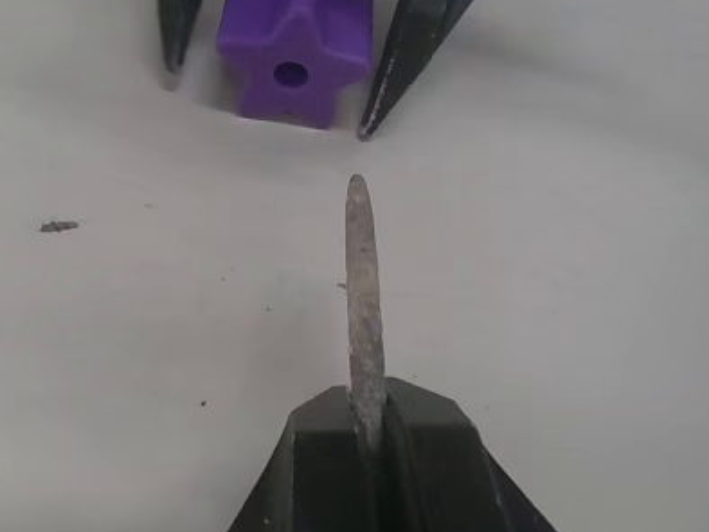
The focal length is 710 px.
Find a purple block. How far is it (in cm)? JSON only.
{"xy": [296, 29], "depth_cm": 14.3}
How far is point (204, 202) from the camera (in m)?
0.157
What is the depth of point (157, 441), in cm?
13.2
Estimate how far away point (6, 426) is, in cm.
13.0
